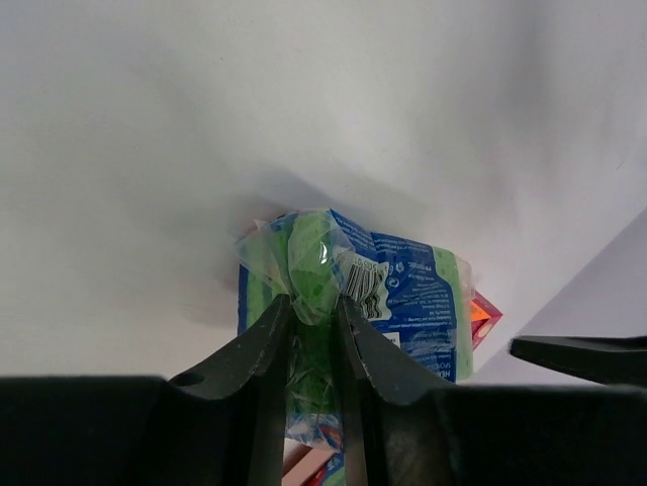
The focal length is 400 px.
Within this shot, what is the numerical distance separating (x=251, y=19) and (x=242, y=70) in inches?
0.61

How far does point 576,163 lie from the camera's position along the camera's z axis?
345 millimetres

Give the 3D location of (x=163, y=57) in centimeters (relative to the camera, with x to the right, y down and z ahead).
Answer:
(-4.7, -5.6, 11.6)

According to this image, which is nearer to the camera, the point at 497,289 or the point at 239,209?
the point at 239,209

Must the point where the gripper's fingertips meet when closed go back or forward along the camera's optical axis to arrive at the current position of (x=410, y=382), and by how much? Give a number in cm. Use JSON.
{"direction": "back", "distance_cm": 7.8}

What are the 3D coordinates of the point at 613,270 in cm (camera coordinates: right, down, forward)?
(46.5, 3.9, 62.9)

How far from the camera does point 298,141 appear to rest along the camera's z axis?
0.16m

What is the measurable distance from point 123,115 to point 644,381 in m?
0.17

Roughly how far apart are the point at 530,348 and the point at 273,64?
128mm

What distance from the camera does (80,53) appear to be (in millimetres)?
105

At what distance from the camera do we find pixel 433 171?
0.756 feet

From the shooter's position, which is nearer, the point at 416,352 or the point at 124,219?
the point at 124,219

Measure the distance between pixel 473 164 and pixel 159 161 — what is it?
19.1cm

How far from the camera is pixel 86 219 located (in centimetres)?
13.3

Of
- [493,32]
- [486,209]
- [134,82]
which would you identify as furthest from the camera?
[486,209]

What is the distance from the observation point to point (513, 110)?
0.24 metres

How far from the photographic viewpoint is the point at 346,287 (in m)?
0.14

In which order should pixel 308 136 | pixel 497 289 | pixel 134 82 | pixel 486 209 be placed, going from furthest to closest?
pixel 497 289, pixel 486 209, pixel 308 136, pixel 134 82

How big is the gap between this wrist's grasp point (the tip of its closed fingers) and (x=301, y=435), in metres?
0.05

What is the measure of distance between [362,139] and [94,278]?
12.6 centimetres

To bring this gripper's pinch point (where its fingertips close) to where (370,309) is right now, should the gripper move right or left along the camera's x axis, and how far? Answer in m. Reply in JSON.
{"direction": "right", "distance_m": 0.022}

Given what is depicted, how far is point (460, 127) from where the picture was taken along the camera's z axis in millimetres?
218

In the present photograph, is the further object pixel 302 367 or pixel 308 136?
pixel 308 136

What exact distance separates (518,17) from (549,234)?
0.955ft

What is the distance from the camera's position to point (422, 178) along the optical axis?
8.99 inches

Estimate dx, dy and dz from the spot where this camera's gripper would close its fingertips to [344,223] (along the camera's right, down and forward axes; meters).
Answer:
(0.012, -0.029, 0.009)

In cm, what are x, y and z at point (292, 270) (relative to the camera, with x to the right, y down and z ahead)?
(-1.1, 0.9, 14.2)
